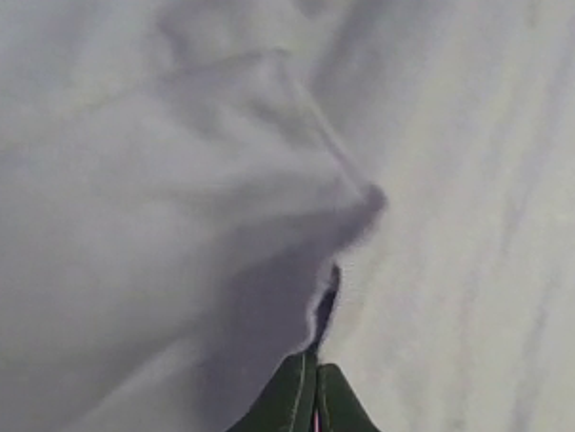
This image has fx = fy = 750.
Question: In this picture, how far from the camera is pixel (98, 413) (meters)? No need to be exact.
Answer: 0.16m

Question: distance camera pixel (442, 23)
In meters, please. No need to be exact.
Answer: 0.18m

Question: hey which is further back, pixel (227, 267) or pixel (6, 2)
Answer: Pixel (227, 267)

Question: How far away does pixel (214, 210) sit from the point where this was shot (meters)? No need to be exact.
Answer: 0.16m

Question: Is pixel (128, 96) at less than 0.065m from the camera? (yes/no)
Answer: No

